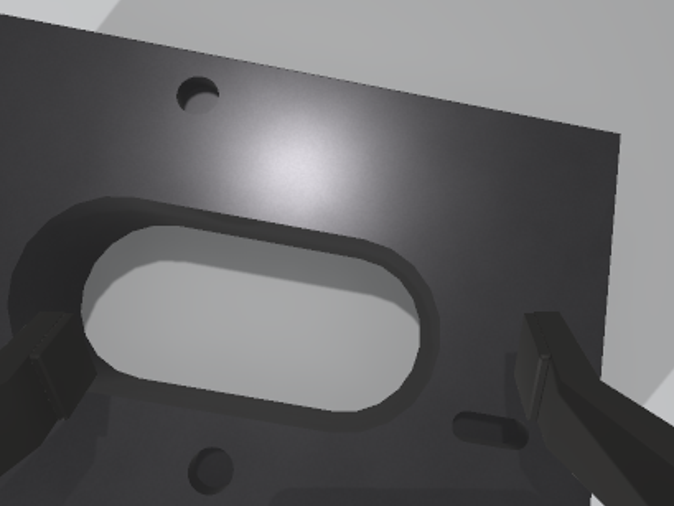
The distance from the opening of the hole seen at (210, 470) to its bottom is 0.7 centimetres.
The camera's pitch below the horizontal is 81 deg.
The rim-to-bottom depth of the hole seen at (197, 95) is 0.7 centimetres.
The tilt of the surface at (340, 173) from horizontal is 0 deg.
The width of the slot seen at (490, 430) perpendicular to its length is 0.8 centimetres.
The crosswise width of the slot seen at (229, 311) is 5.5 centimetres.
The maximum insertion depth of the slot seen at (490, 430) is 1.0 centimetres.
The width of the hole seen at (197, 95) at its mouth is 1.3 centimetres.
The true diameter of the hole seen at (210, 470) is 1.2 centimetres.
